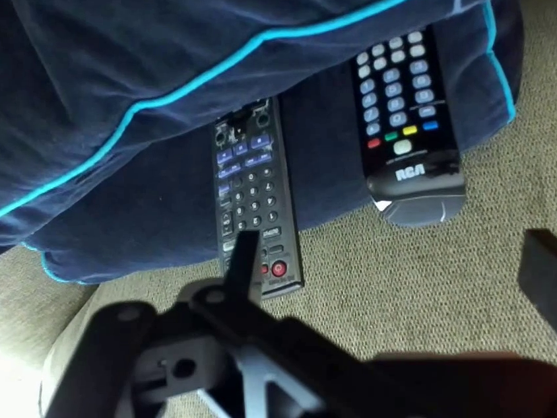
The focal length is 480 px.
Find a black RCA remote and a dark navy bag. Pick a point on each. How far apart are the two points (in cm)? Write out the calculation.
Black RCA remote: at (412, 158), depth ≈ 22.8 cm
Dark navy bag: at (76, 61), depth ≈ 18.4 cm
Gap in the image plane ≈ 14.2 cm
Depth gap = 22.8 - 18.4 = 4.4 cm
Total distance = √(gap in the image plane² + depth gap²) = √(14.2² + 4.4²) = 14.9 cm
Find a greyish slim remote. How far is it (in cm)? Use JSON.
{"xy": [257, 193], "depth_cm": 27.6}
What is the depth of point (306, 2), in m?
0.156
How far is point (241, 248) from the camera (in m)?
0.141
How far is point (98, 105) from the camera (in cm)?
19.6
